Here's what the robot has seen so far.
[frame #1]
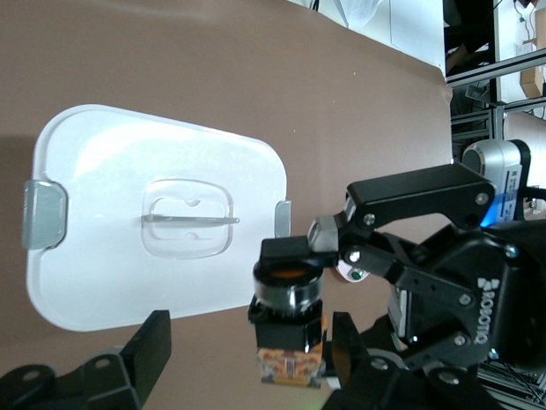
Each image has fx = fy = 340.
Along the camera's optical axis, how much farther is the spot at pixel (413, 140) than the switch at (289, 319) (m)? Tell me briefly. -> Estimated 0.925 meters.
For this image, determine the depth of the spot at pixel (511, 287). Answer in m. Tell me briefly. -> Somewhere near 0.189 meters.
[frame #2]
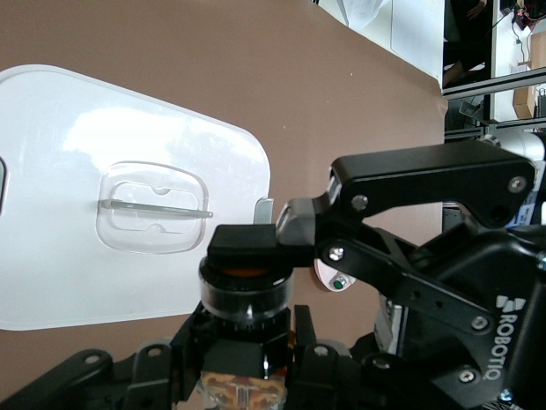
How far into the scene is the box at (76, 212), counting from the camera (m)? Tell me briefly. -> That's 0.316 meters.
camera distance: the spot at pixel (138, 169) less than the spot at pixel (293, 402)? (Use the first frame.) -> yes
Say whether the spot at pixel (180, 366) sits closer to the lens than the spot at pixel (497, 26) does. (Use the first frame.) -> yes
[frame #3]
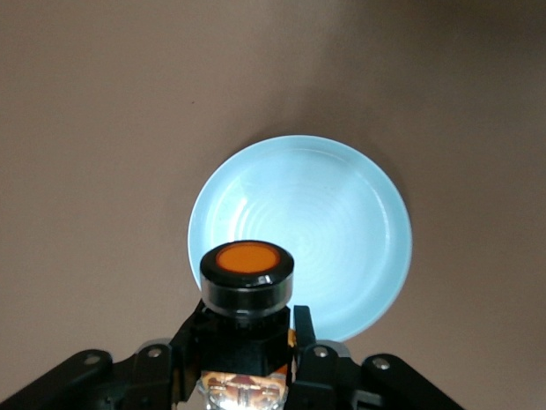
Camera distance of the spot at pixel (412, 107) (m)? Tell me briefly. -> That's 0.273 meters.
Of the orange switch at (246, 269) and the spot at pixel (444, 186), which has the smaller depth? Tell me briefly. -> The orange switch at (246, 269), it seems.
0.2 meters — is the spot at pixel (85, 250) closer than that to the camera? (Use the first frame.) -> no
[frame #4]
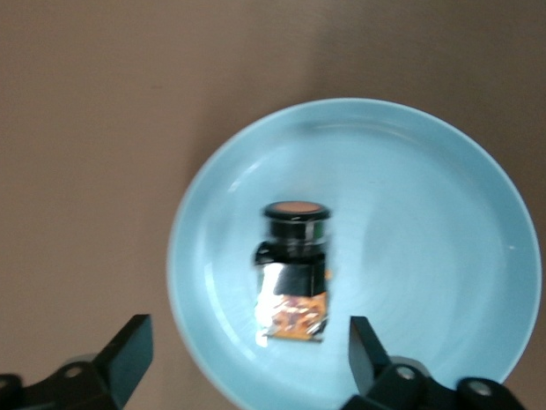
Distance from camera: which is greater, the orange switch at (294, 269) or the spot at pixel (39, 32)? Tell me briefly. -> It's the spot at pixel (39, 32).
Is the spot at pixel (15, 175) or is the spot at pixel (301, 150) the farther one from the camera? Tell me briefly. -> The spot at pixel (15, 175) sits farther back.
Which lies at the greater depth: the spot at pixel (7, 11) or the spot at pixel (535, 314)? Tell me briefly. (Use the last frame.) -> The farther one is the spot at pixel (7, 11).
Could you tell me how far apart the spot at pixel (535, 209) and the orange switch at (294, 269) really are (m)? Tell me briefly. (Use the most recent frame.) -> My estimate is 0.127 meters.
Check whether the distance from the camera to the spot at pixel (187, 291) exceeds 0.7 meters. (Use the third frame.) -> no
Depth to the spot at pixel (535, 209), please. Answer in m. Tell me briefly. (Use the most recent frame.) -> Maybe 0.173 meters.
